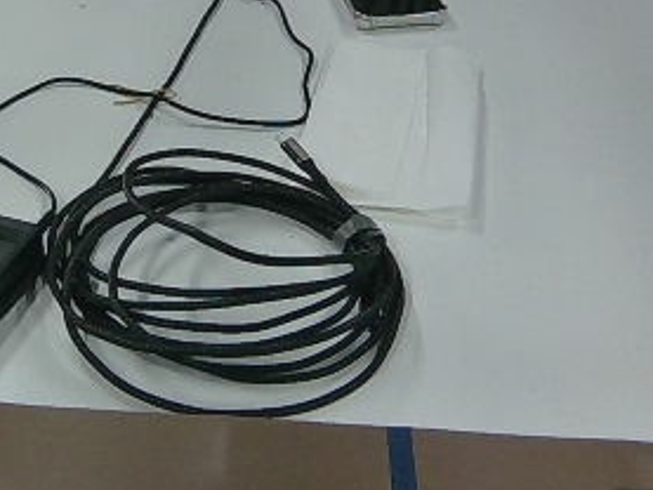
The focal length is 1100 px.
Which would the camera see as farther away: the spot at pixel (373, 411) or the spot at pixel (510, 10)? The spot at pixel (510, 10) is the farther one.
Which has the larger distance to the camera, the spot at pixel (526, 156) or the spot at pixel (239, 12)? That's the spot at pixel (239, 12).
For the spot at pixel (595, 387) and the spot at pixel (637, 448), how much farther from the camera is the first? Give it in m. The spot at pixel (595, 387) is farther by 0.135 m.
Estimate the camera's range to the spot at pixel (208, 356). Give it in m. Roughly 0.603 m.
